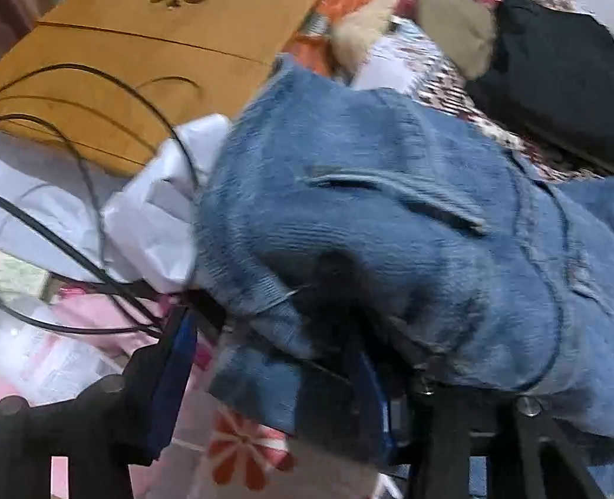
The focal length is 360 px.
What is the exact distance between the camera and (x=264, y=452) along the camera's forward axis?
125 millimetres

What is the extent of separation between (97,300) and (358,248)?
261 mm

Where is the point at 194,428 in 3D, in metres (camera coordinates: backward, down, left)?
(-0.204, 0.115, 0.069)

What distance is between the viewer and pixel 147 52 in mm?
305

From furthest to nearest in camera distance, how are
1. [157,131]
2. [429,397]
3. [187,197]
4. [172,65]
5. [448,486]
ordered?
1. [172,65]
2. [157,131]
3. [187,197]
4. [429,397]
5. [448,486]

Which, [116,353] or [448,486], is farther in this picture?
[116,353]

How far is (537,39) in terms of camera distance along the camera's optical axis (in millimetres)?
275

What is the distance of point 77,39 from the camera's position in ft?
0.986

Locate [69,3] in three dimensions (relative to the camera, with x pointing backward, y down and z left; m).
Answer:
(-0.326, -0.331, 0.313)

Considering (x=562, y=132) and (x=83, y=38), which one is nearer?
(x=562, y=132)

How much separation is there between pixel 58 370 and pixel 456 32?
477 millimetres

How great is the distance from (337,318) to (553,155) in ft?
1.098

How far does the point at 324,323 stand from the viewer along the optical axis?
107 mm

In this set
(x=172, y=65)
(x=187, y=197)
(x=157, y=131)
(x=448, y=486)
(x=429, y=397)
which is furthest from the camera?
(x=172, y=65)

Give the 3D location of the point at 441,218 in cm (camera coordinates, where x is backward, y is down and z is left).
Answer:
(-9.8, -0.8, -3.8)

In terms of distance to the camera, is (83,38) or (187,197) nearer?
(187,197)

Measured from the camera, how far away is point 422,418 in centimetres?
7.1

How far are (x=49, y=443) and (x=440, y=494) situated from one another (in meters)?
0.079

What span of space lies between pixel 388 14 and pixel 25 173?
0.499m

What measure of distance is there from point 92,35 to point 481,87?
0.417 meters

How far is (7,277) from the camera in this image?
10.87 inches

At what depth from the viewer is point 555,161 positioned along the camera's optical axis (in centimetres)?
30.4

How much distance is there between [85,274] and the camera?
292 mm
